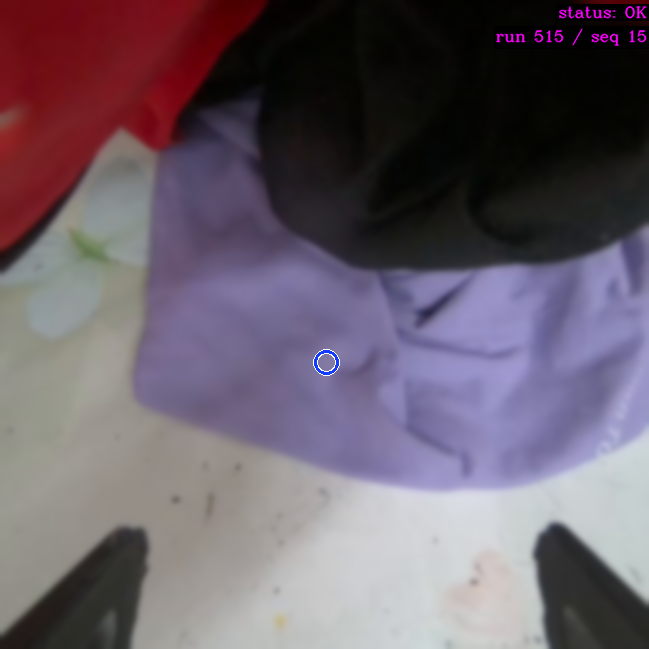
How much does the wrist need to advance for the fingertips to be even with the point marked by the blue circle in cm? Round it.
~12 centimeters
